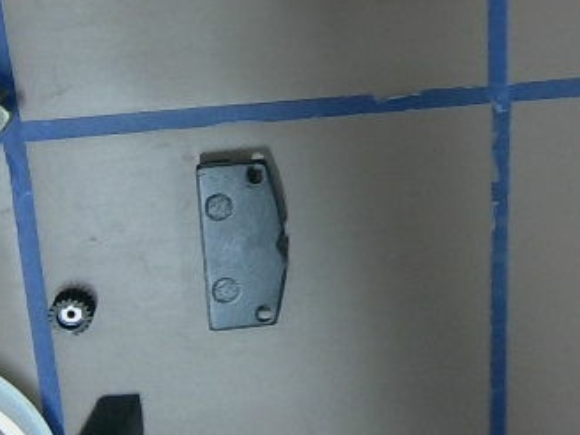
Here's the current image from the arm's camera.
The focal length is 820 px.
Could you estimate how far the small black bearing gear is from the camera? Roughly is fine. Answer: 0.42 m
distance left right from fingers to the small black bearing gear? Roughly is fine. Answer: left: 0.14 m
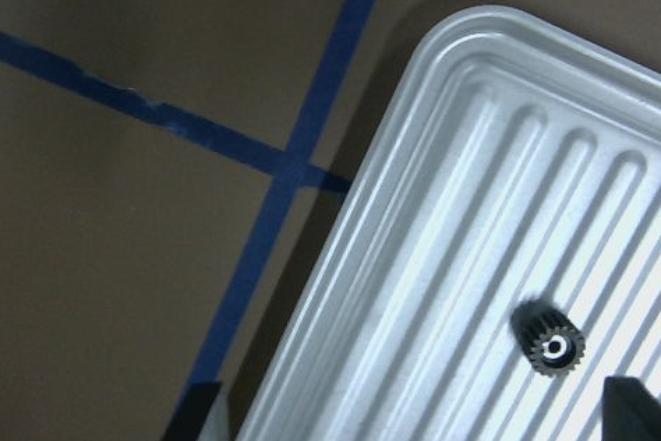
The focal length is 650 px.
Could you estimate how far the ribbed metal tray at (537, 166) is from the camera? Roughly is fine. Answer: 0.23 m
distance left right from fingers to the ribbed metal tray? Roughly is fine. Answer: right: 0.05 m
